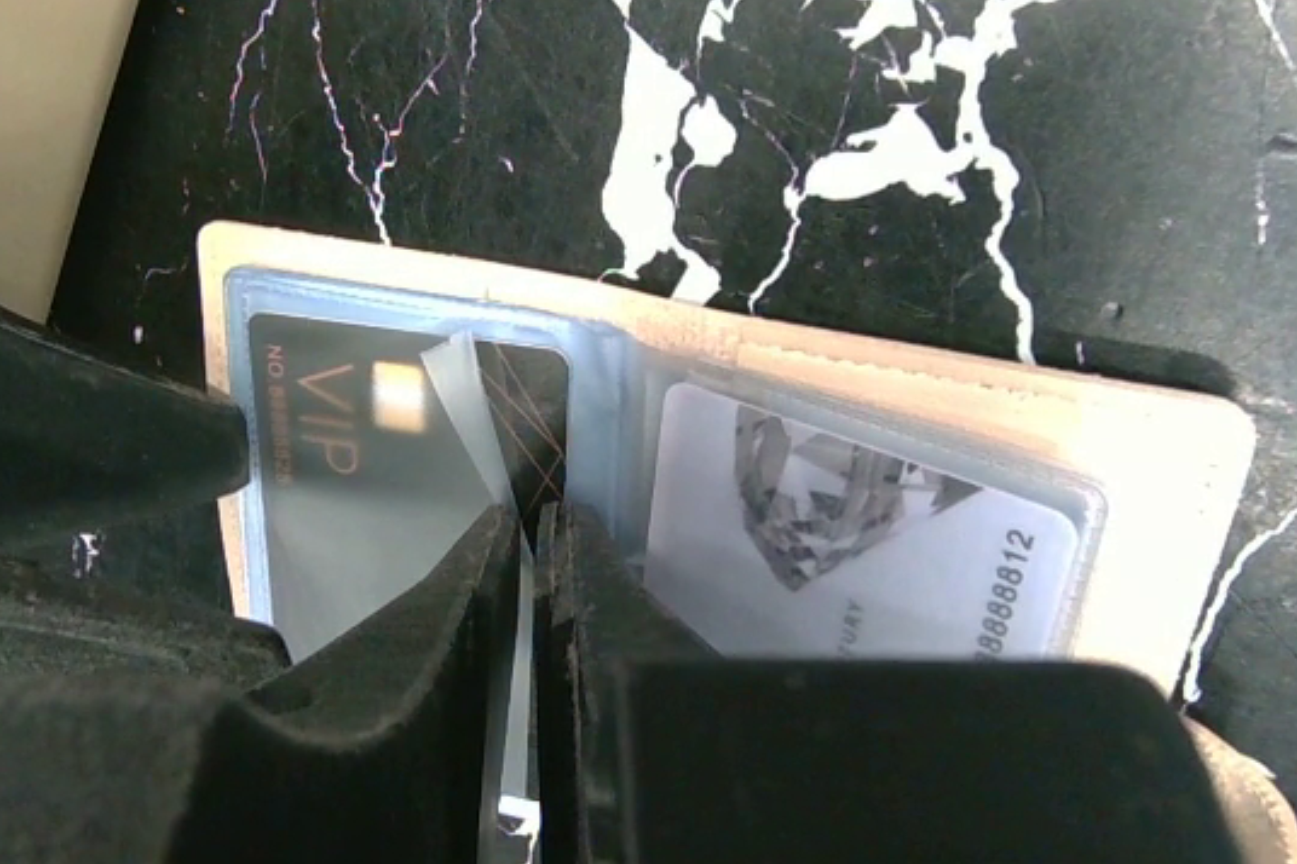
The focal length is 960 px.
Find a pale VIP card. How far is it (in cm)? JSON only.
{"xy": [806, 543], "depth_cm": 12.7}
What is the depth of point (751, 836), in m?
0.032
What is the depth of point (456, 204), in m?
0.146
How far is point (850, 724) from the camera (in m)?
0.032
